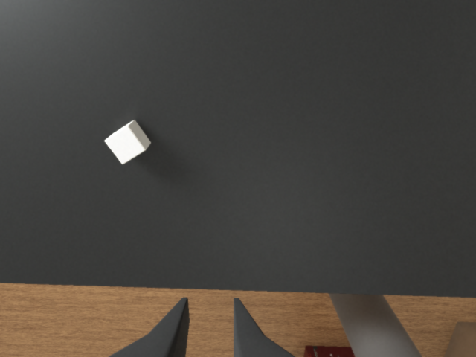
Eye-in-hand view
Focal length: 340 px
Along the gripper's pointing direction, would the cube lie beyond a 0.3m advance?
No.

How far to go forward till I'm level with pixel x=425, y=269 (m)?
0.241m.

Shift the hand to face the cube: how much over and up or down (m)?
Left: 0.093m / up: 0.012m.

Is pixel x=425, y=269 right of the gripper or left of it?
Right.

